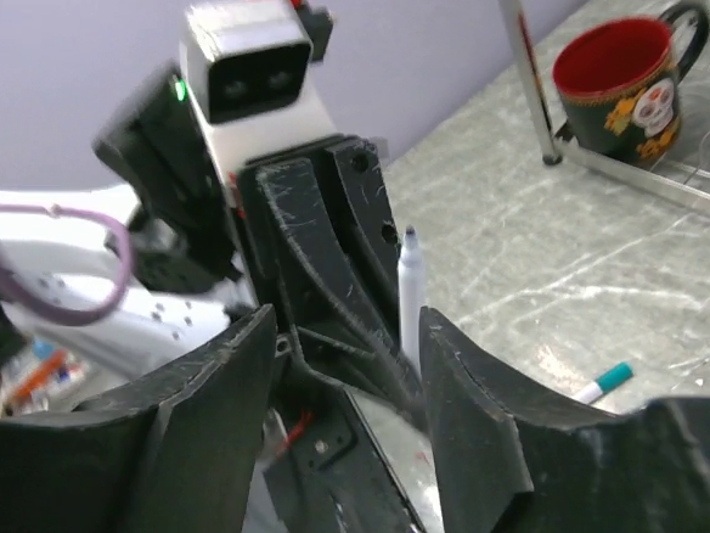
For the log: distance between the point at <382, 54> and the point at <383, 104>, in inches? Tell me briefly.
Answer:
The straight-line distance between the point at <382, 54> and the point at <383, 104> is 2.9 in.
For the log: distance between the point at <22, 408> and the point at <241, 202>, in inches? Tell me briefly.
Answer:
The straight-line distance between the point at <22, 408> and the point at <241, 202> is 39.0 in.
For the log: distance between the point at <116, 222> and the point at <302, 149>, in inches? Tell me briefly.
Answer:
The straight-line distance between the point at <116, 222> and the point at <302, 149> is 7.1 in.
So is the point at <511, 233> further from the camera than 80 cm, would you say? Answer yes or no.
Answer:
No.
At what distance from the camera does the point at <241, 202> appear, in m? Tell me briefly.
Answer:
The distance between the lens and the point at <241, 202> is 0.194 m.
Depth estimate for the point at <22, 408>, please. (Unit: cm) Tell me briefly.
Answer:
The distance between the lens and the point at <22, 408> is 92.7 cm.
